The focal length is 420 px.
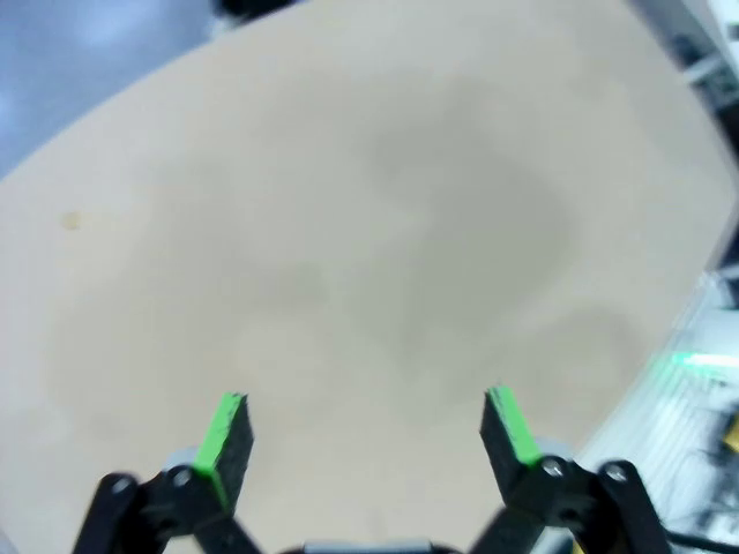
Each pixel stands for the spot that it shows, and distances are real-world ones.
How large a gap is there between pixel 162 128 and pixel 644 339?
1.947 ft

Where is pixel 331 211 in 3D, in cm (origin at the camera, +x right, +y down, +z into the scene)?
(-3.3, -6.5, 37.5)

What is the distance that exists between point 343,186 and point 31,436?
37.9cm

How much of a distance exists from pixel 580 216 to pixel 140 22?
5.746ft

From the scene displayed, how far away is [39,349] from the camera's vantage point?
291mm

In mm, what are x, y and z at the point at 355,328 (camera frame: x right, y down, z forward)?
(-12, 39, 363)

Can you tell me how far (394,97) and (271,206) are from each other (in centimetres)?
17.6

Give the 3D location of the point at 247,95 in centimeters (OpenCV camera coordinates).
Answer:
(-12.0, -18.8, 37.7)

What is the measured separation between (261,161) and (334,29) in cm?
18.9

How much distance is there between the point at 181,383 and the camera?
1.050 feet

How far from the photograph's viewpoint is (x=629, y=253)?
0.455 metres

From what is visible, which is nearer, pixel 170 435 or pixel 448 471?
pixel 170 435

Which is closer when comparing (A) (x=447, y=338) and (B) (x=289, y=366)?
(B) (x=289, y=366)

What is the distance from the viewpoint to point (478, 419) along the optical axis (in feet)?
1.230

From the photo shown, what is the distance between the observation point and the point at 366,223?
381 mm

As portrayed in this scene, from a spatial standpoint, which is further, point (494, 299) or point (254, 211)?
point (494, 299)

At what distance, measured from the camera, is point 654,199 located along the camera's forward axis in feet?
1.591

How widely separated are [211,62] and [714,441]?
1098 millimetres

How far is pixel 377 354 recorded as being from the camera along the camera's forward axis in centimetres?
36.3

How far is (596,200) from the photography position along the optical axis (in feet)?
1.488

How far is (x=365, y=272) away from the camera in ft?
1.224
